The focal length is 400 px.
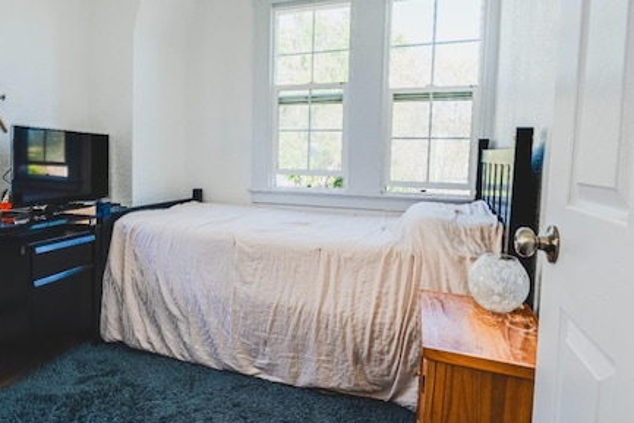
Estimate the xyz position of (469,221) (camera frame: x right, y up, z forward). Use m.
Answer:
(0.66, -0.04, 1.93)

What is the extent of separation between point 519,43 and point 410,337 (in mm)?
1566

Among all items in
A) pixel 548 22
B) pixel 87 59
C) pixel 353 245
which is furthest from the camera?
pixel 87 59

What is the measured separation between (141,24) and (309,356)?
8.47ft

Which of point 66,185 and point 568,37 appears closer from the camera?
point 568,37

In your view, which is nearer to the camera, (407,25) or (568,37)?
(568,37)

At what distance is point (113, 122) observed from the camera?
2887mm

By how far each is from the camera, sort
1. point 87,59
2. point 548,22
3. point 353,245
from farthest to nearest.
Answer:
point 87,59 → point 353,245 → point 548,22

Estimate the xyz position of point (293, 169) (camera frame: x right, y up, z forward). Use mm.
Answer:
(-215, 360, 3349)

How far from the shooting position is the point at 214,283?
2242mm

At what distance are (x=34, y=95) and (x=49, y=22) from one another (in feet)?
1.78

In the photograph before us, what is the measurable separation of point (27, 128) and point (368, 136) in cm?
228

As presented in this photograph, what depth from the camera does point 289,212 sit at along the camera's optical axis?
3.10m

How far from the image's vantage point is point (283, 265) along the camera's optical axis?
217cm

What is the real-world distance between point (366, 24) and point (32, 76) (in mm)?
2402

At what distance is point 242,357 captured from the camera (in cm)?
222

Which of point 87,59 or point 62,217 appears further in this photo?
point 87,59

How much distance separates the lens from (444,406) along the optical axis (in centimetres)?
124

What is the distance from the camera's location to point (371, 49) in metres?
3.03

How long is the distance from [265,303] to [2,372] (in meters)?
1.49

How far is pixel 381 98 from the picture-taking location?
10.0ft

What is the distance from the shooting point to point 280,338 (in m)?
2.17

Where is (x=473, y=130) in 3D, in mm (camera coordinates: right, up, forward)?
(1073, 577, 2984)
